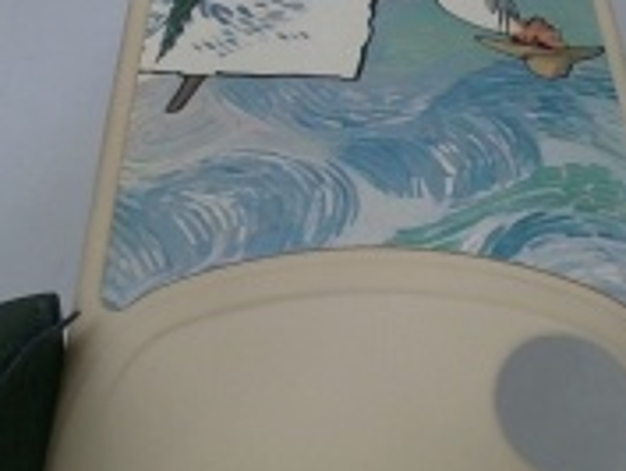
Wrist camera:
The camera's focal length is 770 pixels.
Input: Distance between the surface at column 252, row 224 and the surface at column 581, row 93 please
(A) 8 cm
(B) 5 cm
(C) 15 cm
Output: B
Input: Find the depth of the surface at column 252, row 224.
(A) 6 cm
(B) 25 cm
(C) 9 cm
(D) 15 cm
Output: C
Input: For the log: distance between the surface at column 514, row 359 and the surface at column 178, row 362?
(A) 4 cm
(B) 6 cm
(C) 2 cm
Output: A
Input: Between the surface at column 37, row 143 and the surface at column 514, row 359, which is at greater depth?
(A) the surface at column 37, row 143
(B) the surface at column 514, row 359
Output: A
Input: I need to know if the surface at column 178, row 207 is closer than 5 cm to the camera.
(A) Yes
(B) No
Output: B
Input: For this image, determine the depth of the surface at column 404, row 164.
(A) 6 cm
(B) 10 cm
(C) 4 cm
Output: B
